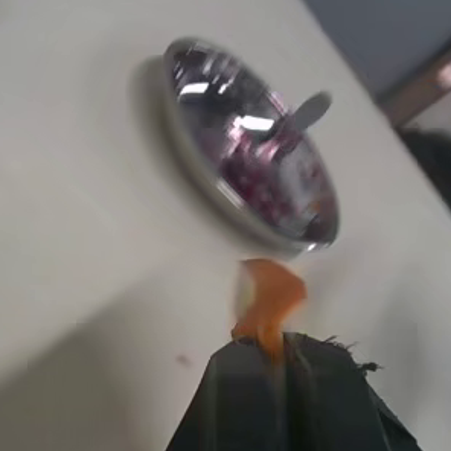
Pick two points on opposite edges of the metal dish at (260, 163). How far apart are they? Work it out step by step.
True size ~ 13.4 cm
Opposite edges: (164, 67), (334, 237)
Size in the image = sqrt((334 - 164)**2 + (237 - 67)**2) = 240 px
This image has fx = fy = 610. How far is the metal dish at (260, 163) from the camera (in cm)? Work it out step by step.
Distance from the camera = focal length * true size / size in the image = 610 * 13.4 / 240 = 34.1 cm
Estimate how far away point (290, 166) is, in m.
0.39
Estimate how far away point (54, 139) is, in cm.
25.5
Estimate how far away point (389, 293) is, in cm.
44.3
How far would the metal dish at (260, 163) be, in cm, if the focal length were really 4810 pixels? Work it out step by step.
Distance from the camera = focal length * true size / size in the image = 4810 * 13.4 / 240 = 268.6 cm
